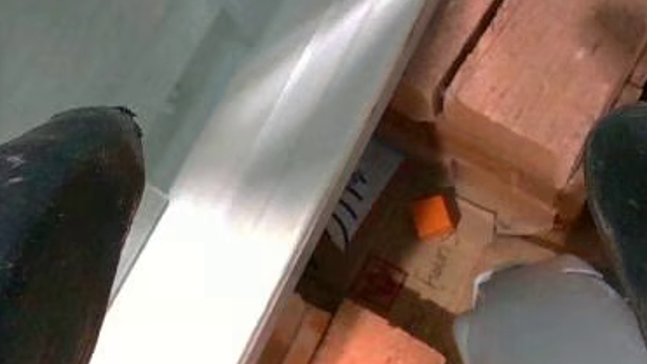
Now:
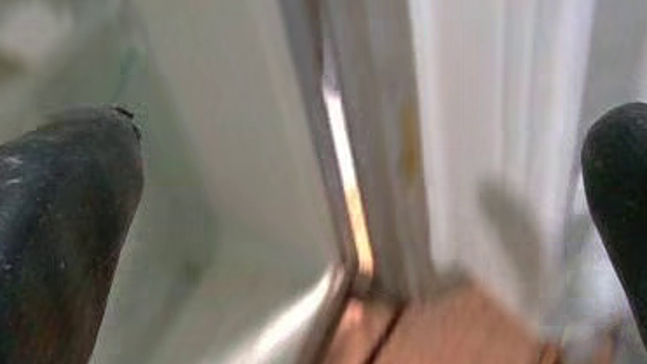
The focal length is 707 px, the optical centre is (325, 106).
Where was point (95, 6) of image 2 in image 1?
out of view
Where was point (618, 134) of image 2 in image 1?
on the gripper
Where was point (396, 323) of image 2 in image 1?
out of view
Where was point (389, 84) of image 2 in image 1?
out of view
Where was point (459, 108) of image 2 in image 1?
out of view
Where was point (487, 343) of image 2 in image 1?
out of view
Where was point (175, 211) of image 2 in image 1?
out of view
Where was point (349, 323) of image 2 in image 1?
out of view
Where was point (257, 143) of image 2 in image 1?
out of view
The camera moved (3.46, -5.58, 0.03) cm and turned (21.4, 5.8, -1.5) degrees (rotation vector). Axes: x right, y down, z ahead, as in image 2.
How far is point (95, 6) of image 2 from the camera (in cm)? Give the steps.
In image 1: out of view, so can't triangulate
Estimated depth ≈ 33.8 cm
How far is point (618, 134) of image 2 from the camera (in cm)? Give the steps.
In image 1: it moves with the camera, so can't triangulate
Estimated depth ≈ 9.2 cm
